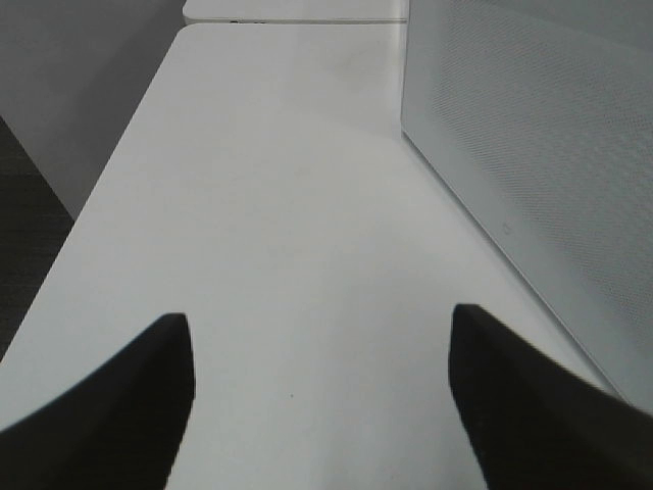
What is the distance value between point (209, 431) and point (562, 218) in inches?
10.45

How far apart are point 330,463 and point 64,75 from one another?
838 millimetres

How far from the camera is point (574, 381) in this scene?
0.281ft

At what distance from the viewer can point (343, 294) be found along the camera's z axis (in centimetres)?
40.1

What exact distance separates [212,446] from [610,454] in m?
0.313

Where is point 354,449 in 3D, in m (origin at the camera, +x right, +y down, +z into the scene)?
(0.019, 0.145, 0.325)

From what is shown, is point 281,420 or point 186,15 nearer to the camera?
point 281,420

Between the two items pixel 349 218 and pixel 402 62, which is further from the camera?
pixel 402 62

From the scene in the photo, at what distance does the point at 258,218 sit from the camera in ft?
1.504

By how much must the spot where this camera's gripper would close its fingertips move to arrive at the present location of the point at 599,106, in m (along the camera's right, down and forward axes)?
(0.137, -0.089, 0.132)

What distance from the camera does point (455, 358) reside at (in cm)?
11.7

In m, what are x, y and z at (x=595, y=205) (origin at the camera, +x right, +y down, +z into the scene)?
(0.148, -0.009, 0.279)

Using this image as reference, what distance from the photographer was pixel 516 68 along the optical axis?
1.010ft

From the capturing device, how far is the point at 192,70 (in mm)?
621

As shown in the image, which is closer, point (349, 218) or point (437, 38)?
point (437, 38)

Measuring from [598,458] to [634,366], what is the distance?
28.2 cm

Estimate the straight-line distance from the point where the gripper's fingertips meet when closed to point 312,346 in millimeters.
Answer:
260

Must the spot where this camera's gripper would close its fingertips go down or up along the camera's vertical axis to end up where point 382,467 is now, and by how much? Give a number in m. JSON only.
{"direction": "down", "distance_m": 0.121}

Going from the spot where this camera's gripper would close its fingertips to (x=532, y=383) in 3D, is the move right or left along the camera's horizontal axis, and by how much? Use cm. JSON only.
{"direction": "right", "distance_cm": 3.4}

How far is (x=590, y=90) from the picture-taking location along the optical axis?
25.6 centimetres

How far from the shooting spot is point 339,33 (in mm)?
652

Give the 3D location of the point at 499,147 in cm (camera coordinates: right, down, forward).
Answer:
(12.2, -5.2, 35.2)

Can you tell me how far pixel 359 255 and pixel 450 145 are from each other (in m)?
0.120

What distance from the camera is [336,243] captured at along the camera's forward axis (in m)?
0.435

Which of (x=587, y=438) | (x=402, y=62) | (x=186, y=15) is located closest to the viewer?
(x=587, y=438)

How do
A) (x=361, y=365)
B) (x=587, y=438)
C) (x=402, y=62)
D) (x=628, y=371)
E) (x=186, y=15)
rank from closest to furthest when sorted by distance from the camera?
(x=587, y=438)
(x=628, y=371)
(x=361, y=365)
(x=402, y=62)
(x=186, y=15)

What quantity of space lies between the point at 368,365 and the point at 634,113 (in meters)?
0.227
